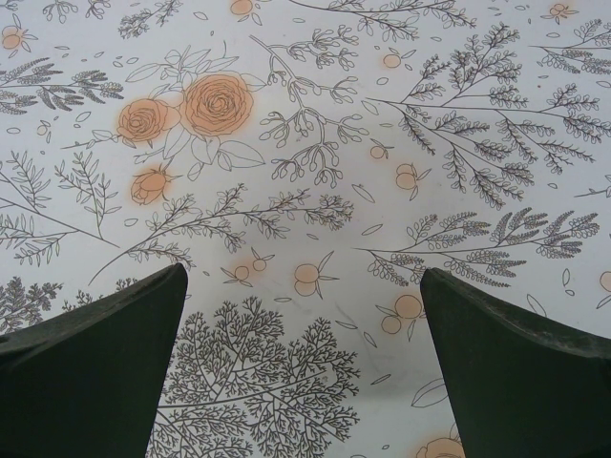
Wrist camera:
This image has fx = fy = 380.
Depth of the surface at (222, 246) from the viewer?

18.0 cm.

farther from camera: the surface at (126, 36) or the surface at (188, 426)?

The surface at (126, 36).

please estimate depth for the surface at (582, 78)

19.1 cm.

Give me the range from the camera to the surface at (410, 132).

19.0 cm.

Let me know the depth of the surface at (152, 39).

21.6 cm.

Tell me the distance from the camera to the surface at (164, 394).

16.4 cm.

